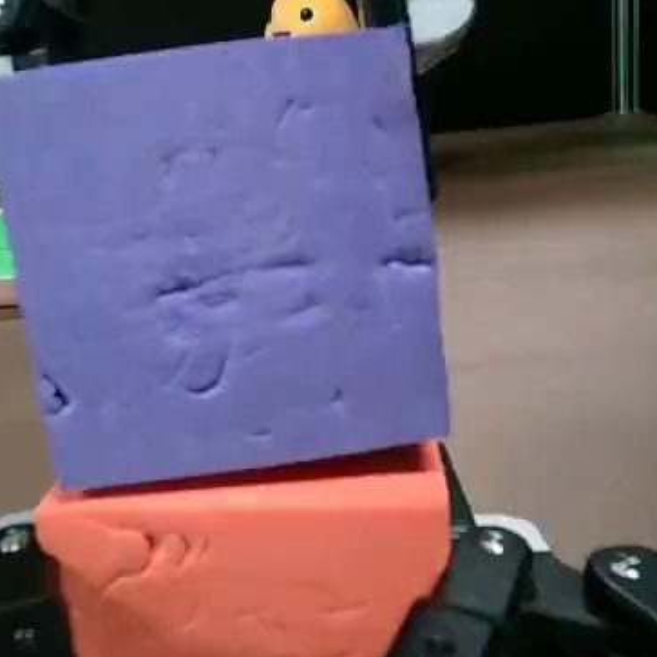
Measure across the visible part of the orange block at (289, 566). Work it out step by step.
True size ≈ 5.5 cm
Edges: (63, 595), (449, 547)
Size in the image = sqrt((449 - 63)^2 + (595 - 547)^2) = 389 px
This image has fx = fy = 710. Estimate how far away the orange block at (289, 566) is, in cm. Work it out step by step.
Distance = focal length * true size / size in the image = 710 * 5.5 / 389 = 10.0 cm
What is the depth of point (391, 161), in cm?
9.1
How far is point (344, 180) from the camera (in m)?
0.090
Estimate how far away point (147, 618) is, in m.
0.099
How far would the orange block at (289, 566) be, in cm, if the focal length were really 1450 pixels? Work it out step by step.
Distance = focal length * true size / size in the image = 1450 * 5.5 / 389 = 20.5 cm
